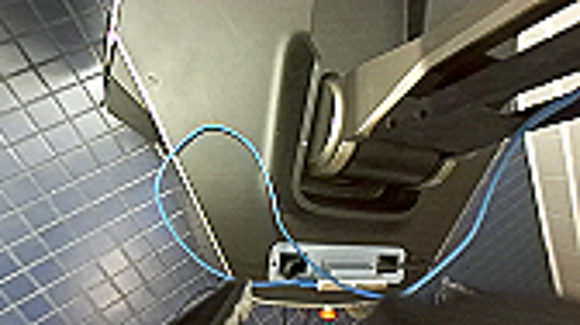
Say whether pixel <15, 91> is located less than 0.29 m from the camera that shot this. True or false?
False.
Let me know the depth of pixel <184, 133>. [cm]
34.7 cm.
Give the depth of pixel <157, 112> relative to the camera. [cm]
33.7 cm.
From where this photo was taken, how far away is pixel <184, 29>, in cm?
34.8 cm.
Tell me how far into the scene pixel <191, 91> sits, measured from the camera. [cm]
35.0 cm.
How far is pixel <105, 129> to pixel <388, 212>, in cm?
54.6 cm.
